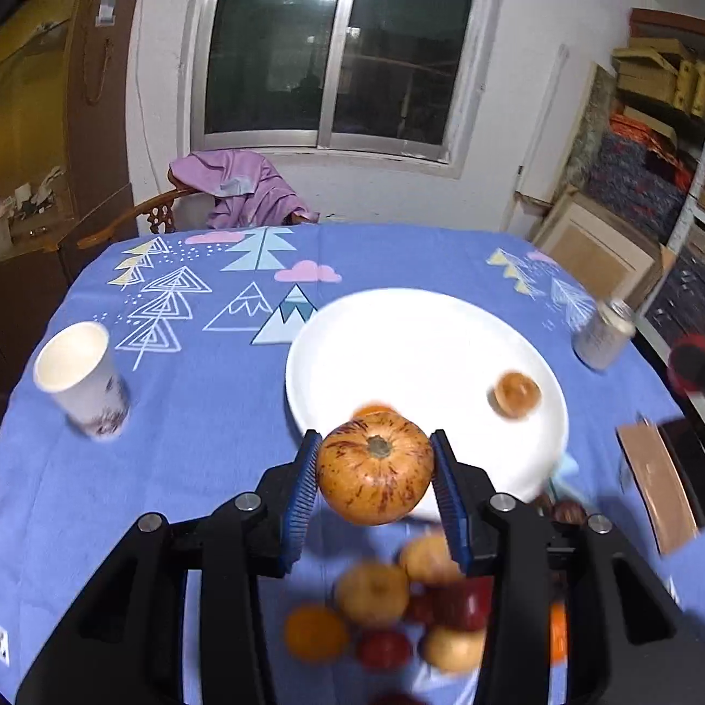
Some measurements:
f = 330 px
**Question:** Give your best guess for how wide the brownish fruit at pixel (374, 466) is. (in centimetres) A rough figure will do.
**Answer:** 4 centimetres

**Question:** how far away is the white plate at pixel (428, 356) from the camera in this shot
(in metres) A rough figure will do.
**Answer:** 0.34 metres

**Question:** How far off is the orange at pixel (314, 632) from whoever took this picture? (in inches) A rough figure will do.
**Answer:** 5 inches

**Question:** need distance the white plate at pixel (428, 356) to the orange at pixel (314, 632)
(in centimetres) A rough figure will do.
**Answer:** 27 centimetres

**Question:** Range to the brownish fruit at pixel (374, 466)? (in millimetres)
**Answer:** 96 millimetres

